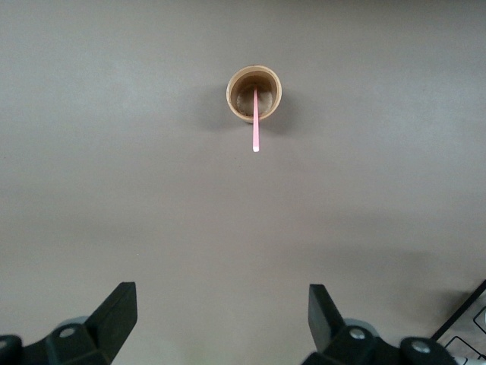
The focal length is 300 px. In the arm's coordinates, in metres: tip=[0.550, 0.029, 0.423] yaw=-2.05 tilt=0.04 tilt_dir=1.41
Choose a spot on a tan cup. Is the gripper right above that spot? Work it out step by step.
Tan cup: pixel (257, 75)
Where the gripper would land: (246, 185)
Gap right in the picture ~ 0.021 m
Gap up in the picture ~ 0.191 m
Picture right, in the arm's axes = (cos(yaw), sin(yaw)) = (cos(-2.05), sin(-2.05)) = (-0.461, -0.887)
Picture up, in the arm's axes = (-sin(yaw), cos(yaw)) = (0.887, -0.461)
Move = gap right * picture right + gap up * picture up = 0.021 * (-0.461, -0.887) + 0.191 * (0.887, -0.461) = (0.160, -0.107) m
Goal = tip + move = (0.550, 0.029) + (0.160, -0.107) = (0.710, -0.078) m
Distance to move = sqrt(0.160**2 + (-0.107)**2) = 0.192 m
Lined up (within 0.02 m)? 0.192 >= 0.02, so no
